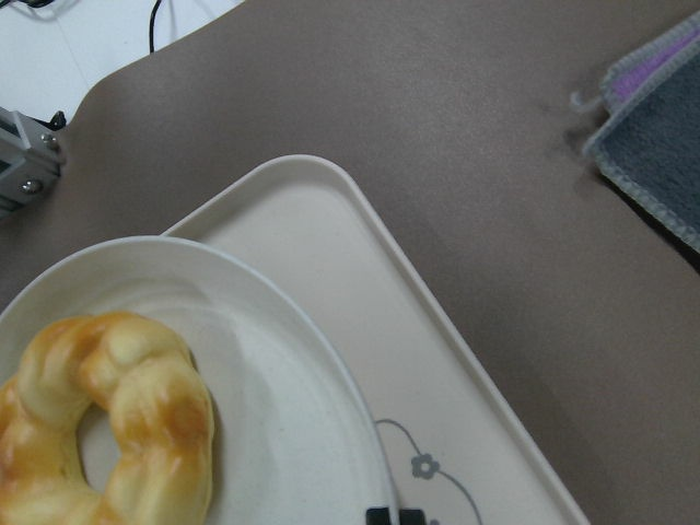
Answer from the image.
estimated depth of the point at column 447, row 200 (cm) = 22
estimated depth of the point at column 205, row 61 (cm) = 27
the point at column 117, row 213 depth value (cm) = 26
